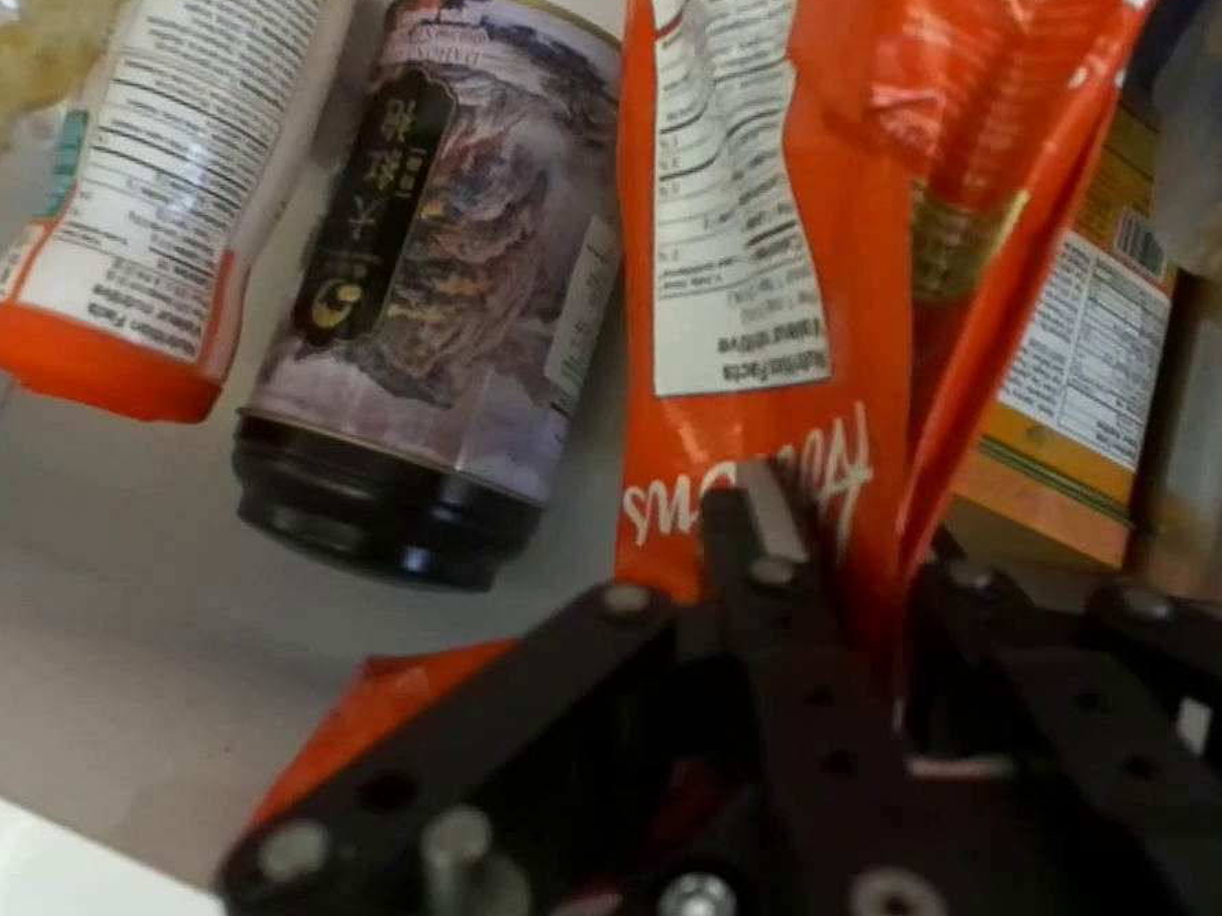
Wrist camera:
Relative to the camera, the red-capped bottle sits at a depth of 24.4 cm.
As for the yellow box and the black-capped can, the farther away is the black-capped can.
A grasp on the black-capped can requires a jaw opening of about 8.5 cm.
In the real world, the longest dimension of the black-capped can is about 16.4 cm.
